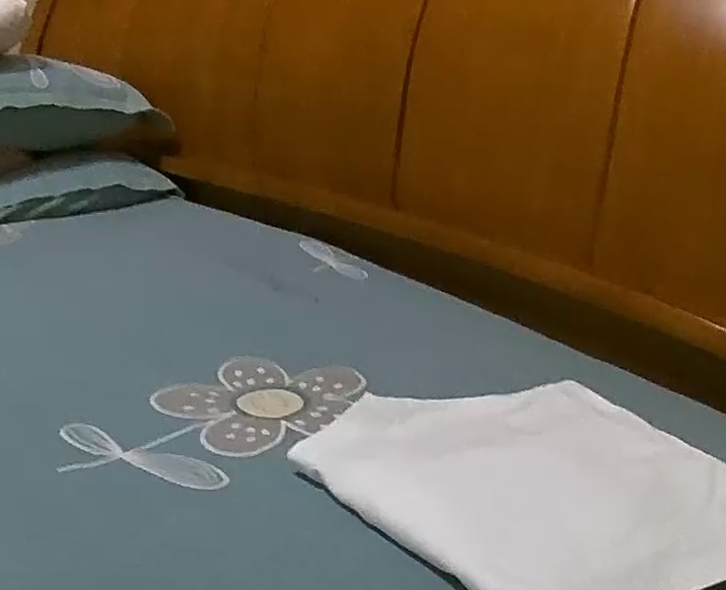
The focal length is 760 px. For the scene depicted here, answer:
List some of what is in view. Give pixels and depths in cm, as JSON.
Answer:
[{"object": "wooden headboard", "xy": [533, 41], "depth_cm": 78.4}]

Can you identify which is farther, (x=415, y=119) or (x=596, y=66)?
(x=415, y=119)

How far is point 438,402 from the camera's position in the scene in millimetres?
565

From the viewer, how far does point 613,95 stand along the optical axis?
2.383 feet

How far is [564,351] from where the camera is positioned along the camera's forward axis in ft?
2.33

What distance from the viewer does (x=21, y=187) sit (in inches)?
40.29

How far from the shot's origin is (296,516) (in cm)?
41.8

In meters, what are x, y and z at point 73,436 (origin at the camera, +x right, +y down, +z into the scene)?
(-0.193, 0.092, 0.470)

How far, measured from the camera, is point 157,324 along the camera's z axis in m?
0.67

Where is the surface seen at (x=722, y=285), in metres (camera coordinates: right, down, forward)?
(0.341, -0.023, 0.657)

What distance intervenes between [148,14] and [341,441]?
1.04 metres

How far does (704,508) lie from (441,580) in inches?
8.51

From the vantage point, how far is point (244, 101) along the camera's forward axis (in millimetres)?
1082

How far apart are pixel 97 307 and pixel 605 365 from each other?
493mm

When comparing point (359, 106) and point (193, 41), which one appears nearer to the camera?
point (359, 106)

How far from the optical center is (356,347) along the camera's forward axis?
2.198ft

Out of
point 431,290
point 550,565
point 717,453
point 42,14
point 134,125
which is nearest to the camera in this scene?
point 550,565

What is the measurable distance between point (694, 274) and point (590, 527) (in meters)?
0.34
